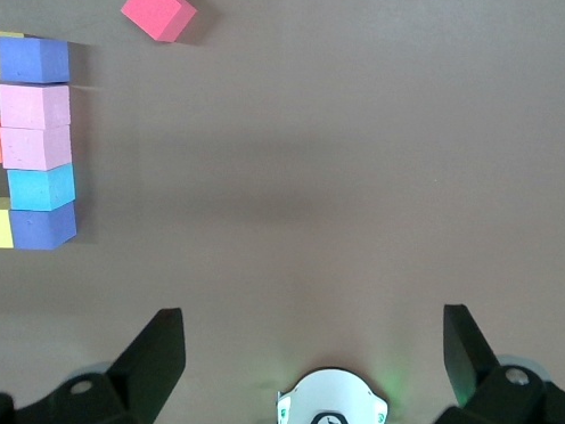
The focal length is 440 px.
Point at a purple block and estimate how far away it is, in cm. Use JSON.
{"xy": [27, 148], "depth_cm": 61.7}
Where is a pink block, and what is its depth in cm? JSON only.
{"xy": [154, 6], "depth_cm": 57.8}
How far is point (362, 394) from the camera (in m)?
0.730
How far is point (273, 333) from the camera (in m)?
0.741
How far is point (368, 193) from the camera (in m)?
0.688
